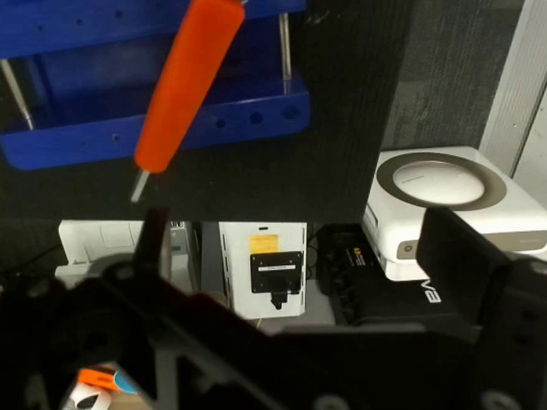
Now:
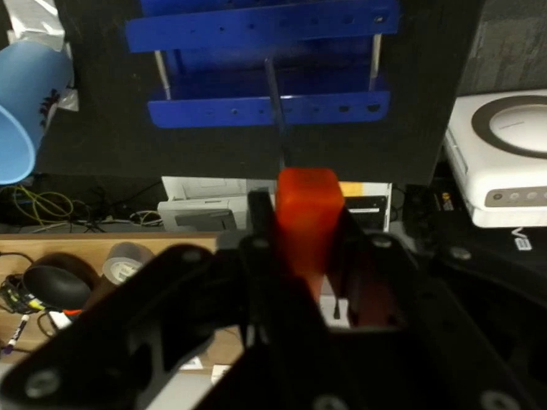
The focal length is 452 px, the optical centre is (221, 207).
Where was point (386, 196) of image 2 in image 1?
[302, 252]
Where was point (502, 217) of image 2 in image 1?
[412, 269]
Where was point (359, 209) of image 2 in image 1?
[274, 267]
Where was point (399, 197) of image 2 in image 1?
[313, 255]
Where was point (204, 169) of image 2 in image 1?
[90, 206]
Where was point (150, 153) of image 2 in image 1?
[19, 186]
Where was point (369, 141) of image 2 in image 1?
[289, 168]
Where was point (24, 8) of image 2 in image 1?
out of view
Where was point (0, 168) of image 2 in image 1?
out of view
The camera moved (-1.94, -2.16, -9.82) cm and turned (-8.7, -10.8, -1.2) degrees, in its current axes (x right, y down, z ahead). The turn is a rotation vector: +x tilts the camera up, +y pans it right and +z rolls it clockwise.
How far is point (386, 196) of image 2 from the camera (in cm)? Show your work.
In image 1: (302, 252)
Lens distortion: small
Corrected for the turn = (302, 252) rotated by (8.7, 10.8, 1.2) degrees = (393, 186)
Shift in y = 186 - 196 = -10 px
Pixels from centre = 186 - 207 = -21 px
Depth = (focal length · move down - pixels from centre · move ahead) / shift = (452 · (-2.16) - (-21) · (-9.82)) / (-10) = (-976.32 - 206.22) / (-10) = -1182.54 / (-10) = 118.3 cm
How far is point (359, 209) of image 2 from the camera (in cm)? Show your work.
In image 1: (274, 267)
Lens distortion: small
Corrected for the turn = (274, 267) rotated by (8.7, 10.8, 1.2) degrees = (362, 201)
Shift in y = 201 - 209 = -8 px, too small to triangulate
Depth ≈ 121.7 cm
